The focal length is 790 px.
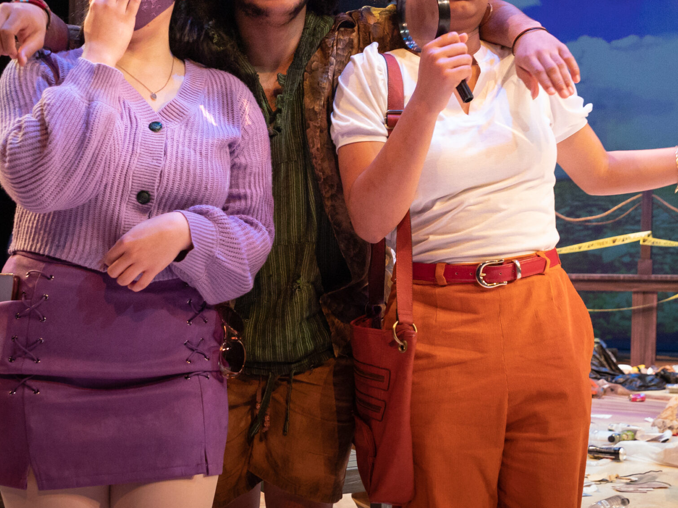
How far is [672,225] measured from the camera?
1909 centimetres

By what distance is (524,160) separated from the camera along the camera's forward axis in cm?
137

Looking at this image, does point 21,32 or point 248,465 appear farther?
point 248,465

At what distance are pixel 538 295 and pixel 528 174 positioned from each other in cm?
21

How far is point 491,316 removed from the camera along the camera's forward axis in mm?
1315

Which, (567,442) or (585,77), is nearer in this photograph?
(567,442)

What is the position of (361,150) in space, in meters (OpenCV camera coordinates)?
(0.04, -0.17, 1.32)

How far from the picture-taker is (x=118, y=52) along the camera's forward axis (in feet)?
3.80

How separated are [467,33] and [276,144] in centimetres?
41

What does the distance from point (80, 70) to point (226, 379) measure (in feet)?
1.73

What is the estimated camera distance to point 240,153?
1.27m

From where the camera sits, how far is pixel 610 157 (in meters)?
1.55

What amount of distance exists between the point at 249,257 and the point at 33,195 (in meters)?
0.32

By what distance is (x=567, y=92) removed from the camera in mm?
1295

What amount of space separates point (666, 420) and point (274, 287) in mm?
3899

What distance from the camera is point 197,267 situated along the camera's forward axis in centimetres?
114

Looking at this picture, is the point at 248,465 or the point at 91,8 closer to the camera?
the point at 91,8

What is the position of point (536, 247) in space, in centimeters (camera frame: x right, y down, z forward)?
(34, -1, 137)

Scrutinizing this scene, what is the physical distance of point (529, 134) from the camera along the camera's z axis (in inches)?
54.5

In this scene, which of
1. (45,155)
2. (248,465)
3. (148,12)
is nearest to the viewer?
(45,155)

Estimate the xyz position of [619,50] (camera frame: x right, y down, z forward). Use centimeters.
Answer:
(833, -606, 2364)

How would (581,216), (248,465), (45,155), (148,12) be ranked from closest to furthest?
1. (45,155)
2. (148,12)
3. (248,465)
4. (581,216)

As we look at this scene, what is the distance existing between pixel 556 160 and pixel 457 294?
36cm
